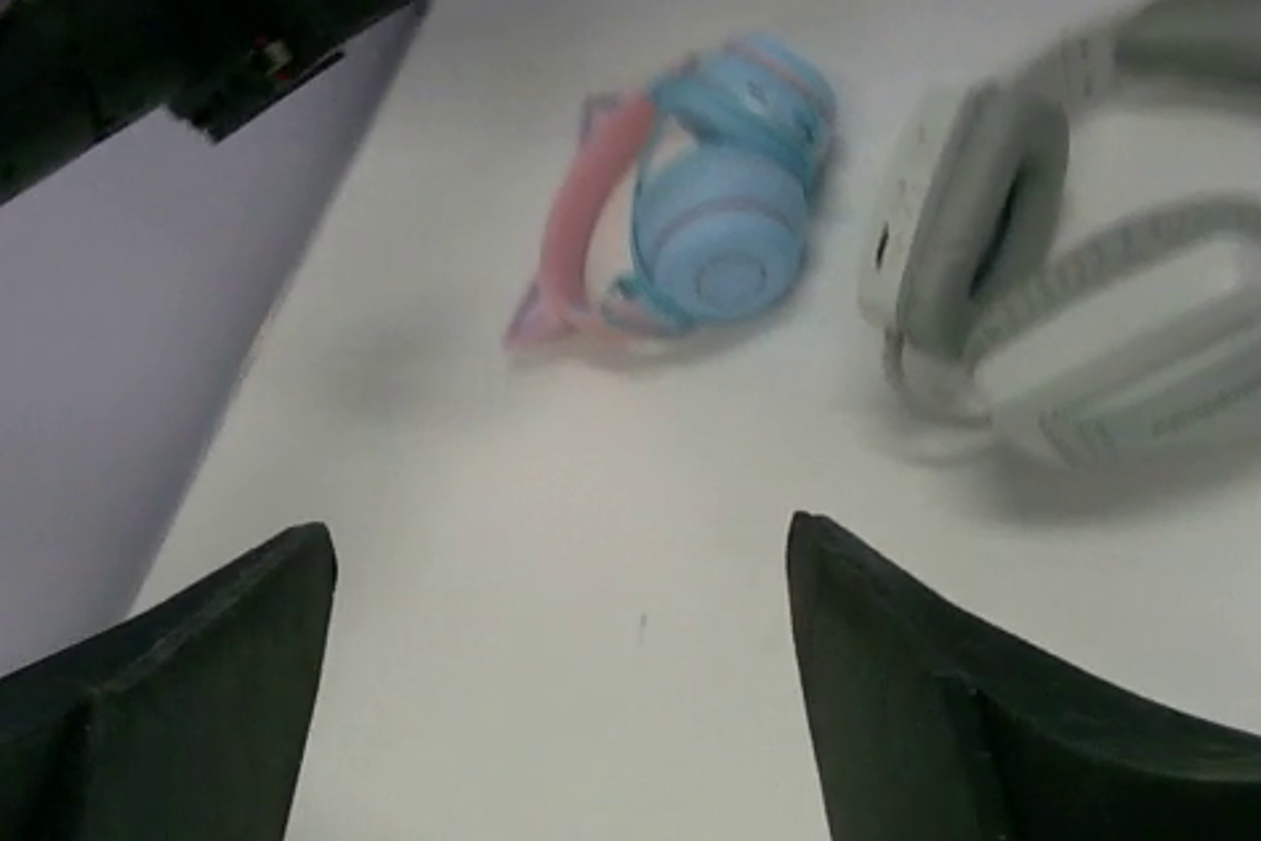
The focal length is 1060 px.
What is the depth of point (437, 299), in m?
0.691
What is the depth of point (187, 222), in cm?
81.9
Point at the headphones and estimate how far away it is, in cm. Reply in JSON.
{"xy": [724, 139], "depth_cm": 50.2}
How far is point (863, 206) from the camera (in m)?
0.519
